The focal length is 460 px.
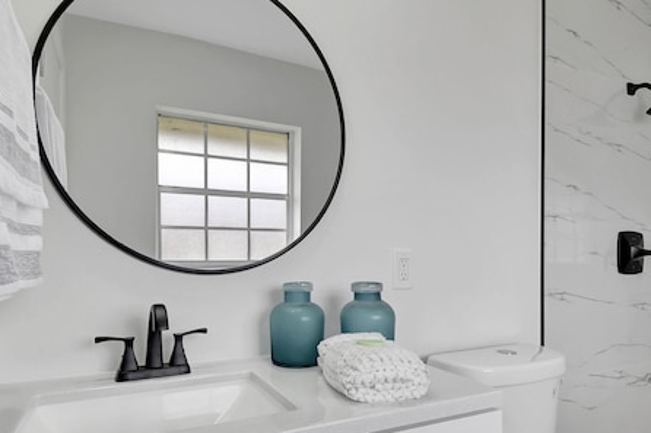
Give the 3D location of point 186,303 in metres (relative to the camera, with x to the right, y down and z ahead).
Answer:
(-0.34, 0.22, 1.11)

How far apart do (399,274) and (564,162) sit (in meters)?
0.87

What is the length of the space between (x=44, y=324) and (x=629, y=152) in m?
2.22

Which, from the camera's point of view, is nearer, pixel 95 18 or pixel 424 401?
pixel 424 401

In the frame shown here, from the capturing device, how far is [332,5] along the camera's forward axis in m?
1.37

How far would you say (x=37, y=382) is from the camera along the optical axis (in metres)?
0.96

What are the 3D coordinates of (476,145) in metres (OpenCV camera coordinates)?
(0.51, -0.24, 1.61)

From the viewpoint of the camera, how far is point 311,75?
4.28 feet

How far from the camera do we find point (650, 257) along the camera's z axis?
2.02 m

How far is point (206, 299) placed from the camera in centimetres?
114

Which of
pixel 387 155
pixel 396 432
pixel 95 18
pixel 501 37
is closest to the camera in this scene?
pixel 396 432

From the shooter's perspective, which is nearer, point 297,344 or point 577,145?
point 297,344

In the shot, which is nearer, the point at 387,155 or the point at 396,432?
the point at 396,432

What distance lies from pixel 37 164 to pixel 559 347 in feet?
5.76

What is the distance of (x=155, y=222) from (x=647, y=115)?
6.99 ft

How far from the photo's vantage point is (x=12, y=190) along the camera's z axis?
2.26 feet

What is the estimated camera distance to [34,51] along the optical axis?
1.01 metres

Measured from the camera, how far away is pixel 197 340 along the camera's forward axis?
112cm

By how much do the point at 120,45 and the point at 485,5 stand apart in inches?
48.3

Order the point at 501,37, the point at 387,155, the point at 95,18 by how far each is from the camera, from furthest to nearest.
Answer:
1. the point at 501,37
2. the point at 387,155
3. the point at 95,18

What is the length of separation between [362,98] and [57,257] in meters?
0.91

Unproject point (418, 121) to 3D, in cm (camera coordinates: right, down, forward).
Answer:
(29, -30, 149)

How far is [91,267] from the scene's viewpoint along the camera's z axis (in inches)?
40.8
